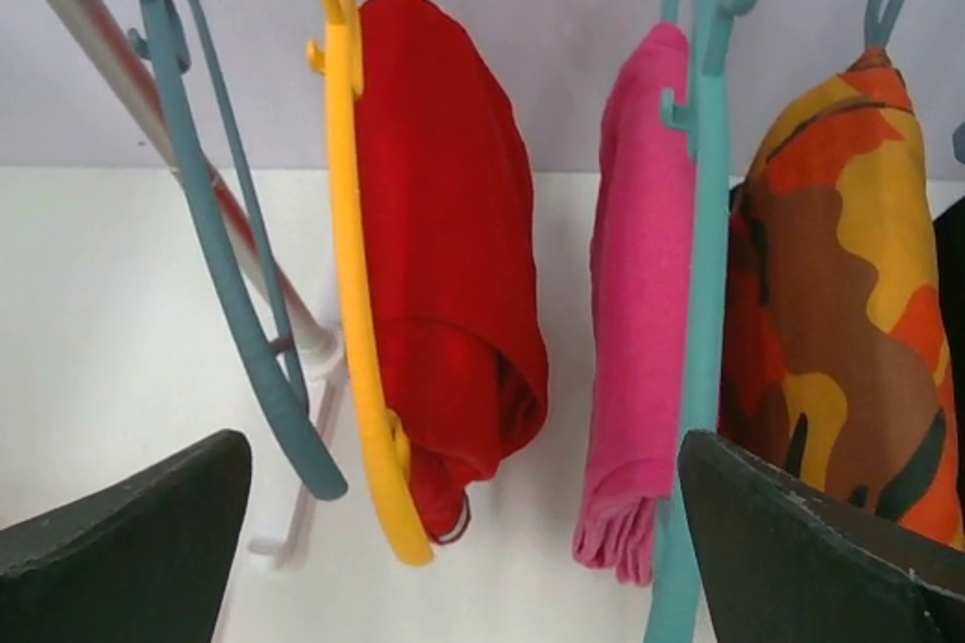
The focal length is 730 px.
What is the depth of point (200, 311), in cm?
68.6
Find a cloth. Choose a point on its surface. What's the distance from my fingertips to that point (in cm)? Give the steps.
Where the fingertips would meet: pixel (462, 442), depth: about 14.9 cm
Cloth: pixel (440, 152), depth: about 35.3 cm
Ahead = object depth - fingertip depth = 35.3 - 14.9 = 20.4 cm
Right of the fingertips: about -1.6 cm
Down from the fingertips: about -11.4 cm
Distance = sqrt(ahead^2 + right^2 + down^2) = sqrt(20.4^2 + (-1.6)^2 + (-11.4)^2) = 23.4 cm
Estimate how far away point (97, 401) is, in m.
0.653
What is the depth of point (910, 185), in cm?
31.4
